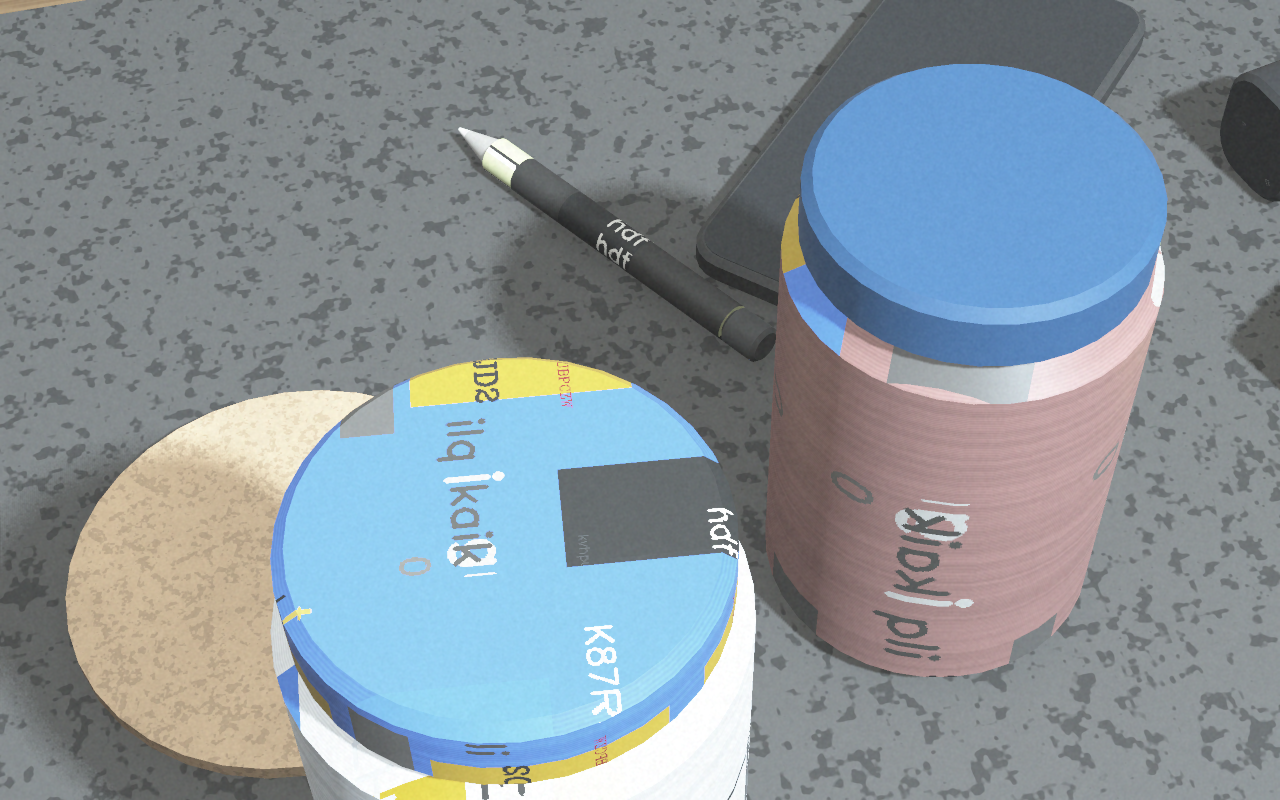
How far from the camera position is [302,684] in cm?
28.1

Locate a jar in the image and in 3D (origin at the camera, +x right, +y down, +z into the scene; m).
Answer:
[514,595], at (-0.017, 0.026, 0.269)

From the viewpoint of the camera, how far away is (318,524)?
0.277 m

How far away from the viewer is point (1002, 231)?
353 mm

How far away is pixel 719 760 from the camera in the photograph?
0.946 ft

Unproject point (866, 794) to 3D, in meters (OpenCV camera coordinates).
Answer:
(0.046, 0.081, 0.416)

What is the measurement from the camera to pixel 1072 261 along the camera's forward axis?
348mm

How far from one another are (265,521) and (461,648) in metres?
0.202

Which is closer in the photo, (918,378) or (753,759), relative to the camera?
(918,378)

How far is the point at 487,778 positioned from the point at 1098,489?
0.174 m

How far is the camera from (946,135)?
1.208ft

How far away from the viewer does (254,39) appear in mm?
565

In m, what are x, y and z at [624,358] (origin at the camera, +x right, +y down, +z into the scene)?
(-0.004, -0.010, 0.490)

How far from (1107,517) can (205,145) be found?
25.3 cm

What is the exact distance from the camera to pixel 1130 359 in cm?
36.3

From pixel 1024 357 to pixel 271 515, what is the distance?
7.37 inches

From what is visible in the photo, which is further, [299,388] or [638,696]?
[299,388]

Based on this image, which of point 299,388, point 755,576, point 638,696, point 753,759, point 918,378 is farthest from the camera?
point 299,388
